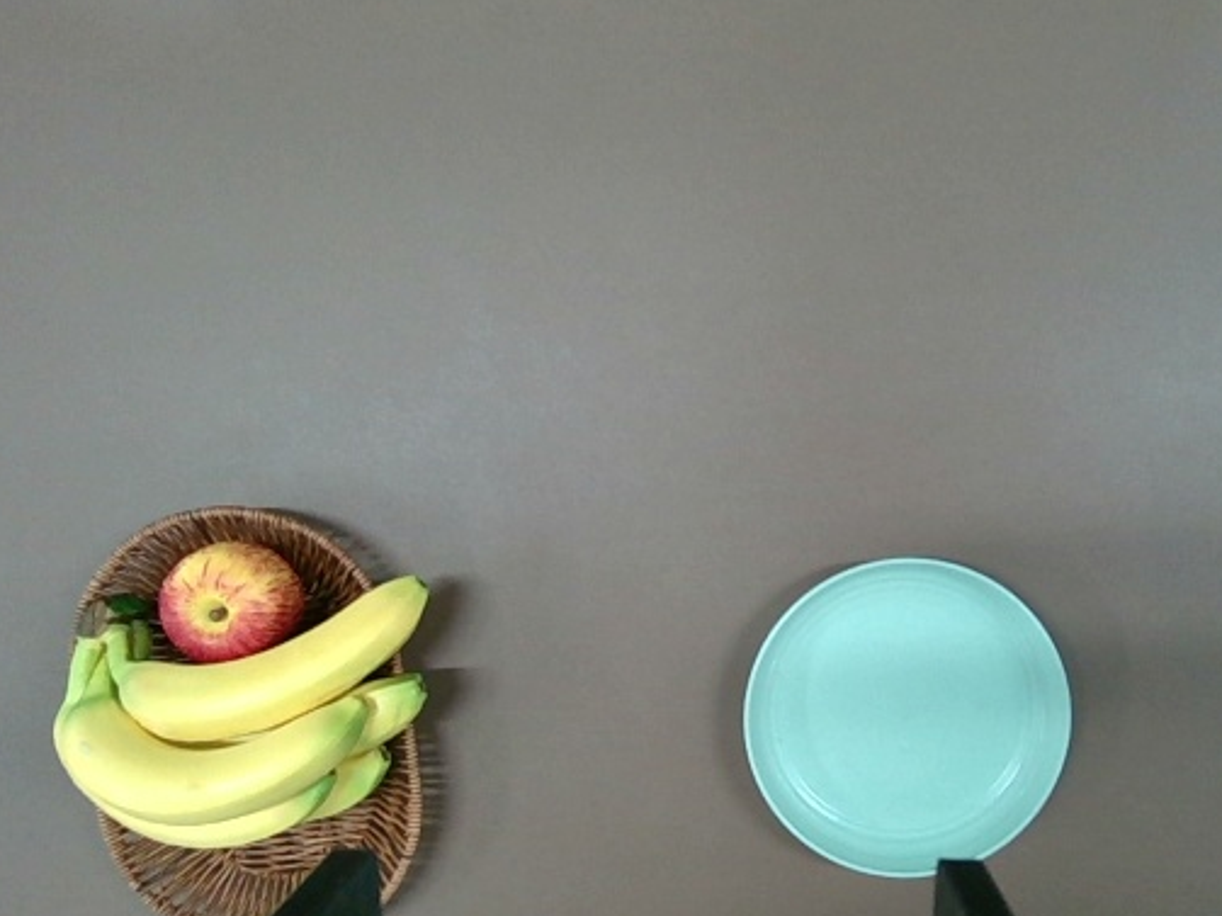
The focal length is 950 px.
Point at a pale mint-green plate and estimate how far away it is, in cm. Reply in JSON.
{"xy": [909, 708], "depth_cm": 59.4}
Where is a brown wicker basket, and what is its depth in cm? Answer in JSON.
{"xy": [217, 895], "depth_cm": 59.6}
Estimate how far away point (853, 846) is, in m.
0.59
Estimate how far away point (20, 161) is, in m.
0.57
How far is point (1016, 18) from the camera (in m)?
0.56
